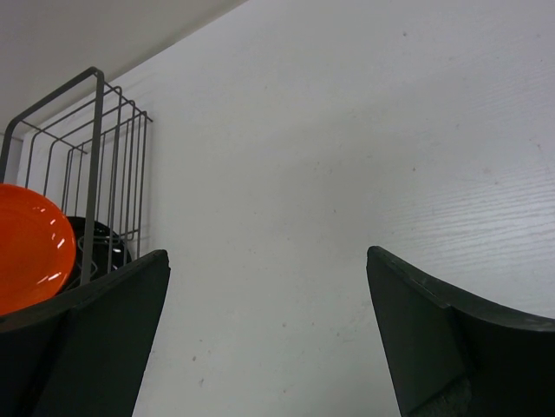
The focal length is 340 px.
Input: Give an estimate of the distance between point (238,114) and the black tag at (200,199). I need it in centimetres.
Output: Black tag not visible.
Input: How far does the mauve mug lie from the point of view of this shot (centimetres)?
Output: Can't see any mauve mug.
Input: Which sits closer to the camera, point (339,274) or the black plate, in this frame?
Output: point (339,274)
